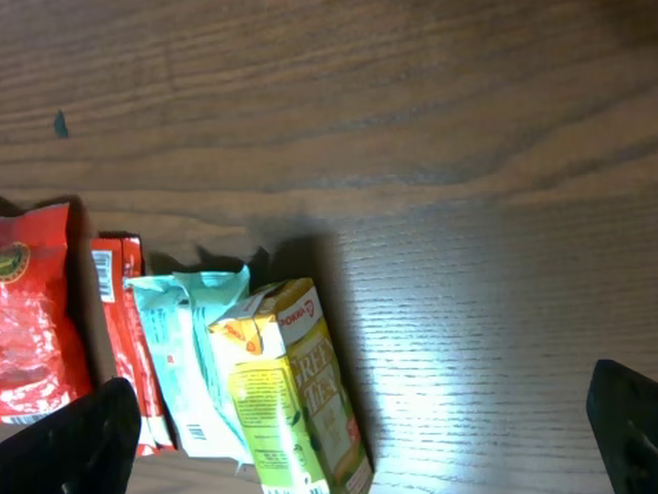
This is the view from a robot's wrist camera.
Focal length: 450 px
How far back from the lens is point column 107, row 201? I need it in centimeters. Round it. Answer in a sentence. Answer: The camera is separated from point column 107, row 201 by 29 centimetres.
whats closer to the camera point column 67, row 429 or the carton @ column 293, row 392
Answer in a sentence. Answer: Between point column 67, row 429 and the carton @ column 293, row 392, the one that comes first in depth is point column 67, row 429.
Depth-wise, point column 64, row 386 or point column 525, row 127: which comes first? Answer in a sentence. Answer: The nearer to the camera, of point column 64, row 386 and point column 525, row 127, is point column 525, row 127.
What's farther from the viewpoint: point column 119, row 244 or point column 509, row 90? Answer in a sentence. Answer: Between point column 119, row 244 and point column 509, row 90, the greater distance from the camera belongs to point column 119, row 244.
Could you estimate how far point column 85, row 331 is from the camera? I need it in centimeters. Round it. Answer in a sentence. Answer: Judging by eye, point column 85, row 331 is 32 centimetres from the camera.
